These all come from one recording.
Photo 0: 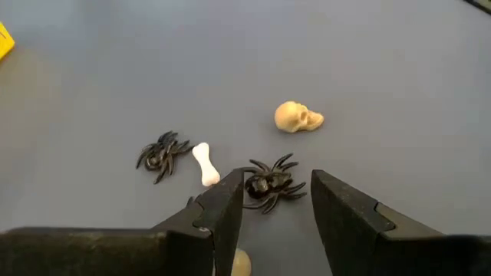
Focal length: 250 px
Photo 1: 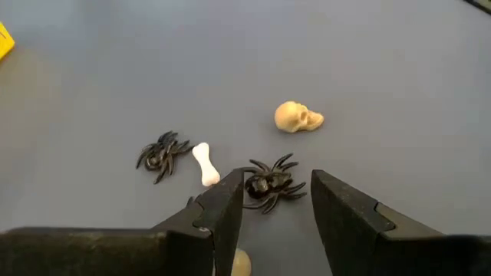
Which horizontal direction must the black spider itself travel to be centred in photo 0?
right
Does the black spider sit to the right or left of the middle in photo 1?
left
